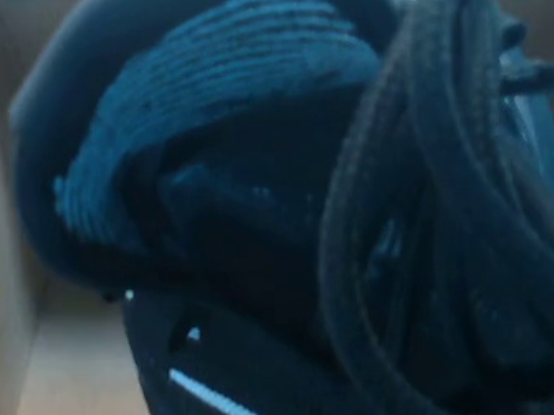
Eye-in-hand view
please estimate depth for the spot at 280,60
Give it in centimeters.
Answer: 11.6 cm
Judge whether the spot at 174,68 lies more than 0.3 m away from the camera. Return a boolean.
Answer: False
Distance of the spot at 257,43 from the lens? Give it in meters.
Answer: 0.114 m
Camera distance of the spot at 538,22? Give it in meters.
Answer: 0.312 m
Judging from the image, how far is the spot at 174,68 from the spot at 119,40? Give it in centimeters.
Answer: 0.7 cm
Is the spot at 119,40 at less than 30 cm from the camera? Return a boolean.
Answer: True
